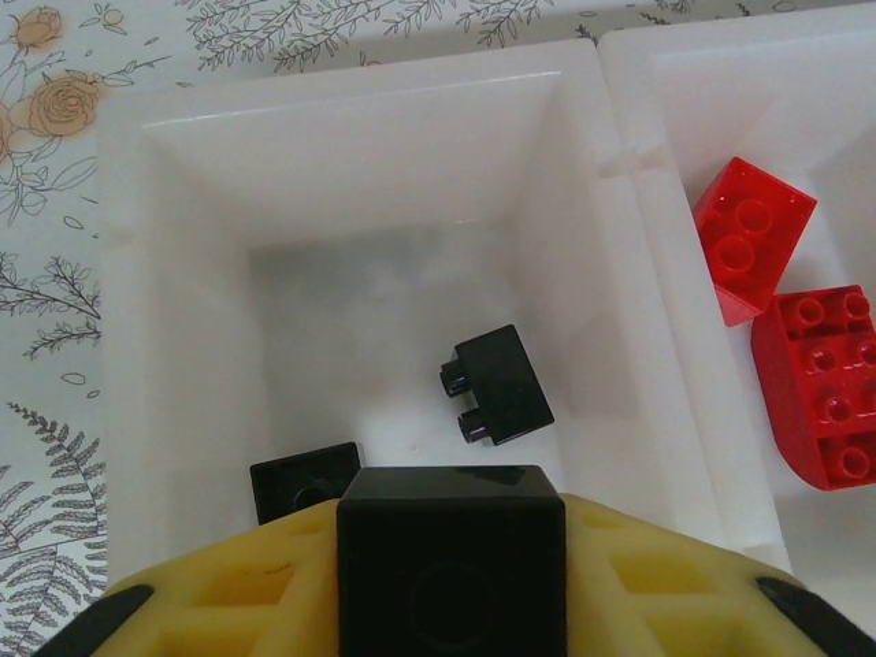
**Question:** Moving the white tray at x=616, y=151 away from the photo's centre by pulling: which side is the puller on, right or left?
1. right 2. left
**Answer:** 1

**Question:** If the white tray at x=616, y=151 slid sideways at a constant speed, which way, left or right, would get it out of the photo sooner?
1. right 2. left
**Answer:** 1

